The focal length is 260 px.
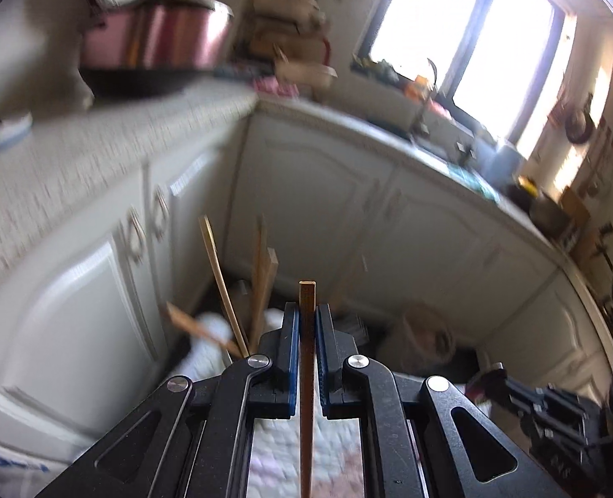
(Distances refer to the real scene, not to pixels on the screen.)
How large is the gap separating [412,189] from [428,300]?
19.96 inches

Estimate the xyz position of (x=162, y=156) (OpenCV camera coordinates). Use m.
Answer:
(-0.231, -0.148, 0.353)

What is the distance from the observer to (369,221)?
0.825 meters

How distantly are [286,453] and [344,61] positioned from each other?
1355 millimetres

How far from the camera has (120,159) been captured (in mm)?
236

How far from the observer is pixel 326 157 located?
0.721m

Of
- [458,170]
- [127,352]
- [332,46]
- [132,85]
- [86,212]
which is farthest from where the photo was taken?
[332,46]

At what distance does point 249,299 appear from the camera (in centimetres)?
26.7

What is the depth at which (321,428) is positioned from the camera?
31.0cm

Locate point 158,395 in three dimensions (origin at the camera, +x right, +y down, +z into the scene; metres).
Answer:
(-0.045, 0.044, 0.060)

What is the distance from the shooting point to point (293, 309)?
0.117 meters

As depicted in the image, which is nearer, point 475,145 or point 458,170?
point 458,170

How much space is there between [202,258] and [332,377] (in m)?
0.793

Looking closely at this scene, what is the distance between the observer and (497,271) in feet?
2.740

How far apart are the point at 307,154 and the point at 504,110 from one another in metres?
1.258

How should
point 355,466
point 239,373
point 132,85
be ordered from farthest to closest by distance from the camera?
point 132,85
point 355,466
point 239,373

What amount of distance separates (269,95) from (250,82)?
0.196 metres

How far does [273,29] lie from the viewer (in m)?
0.893

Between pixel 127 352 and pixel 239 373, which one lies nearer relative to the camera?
pixel 239 373

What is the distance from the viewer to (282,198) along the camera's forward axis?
829mm

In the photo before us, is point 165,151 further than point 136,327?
No

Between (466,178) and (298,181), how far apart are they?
1.801 ft

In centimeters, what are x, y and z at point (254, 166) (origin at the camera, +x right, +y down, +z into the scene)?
(-16.1, -25.8, 77.6)
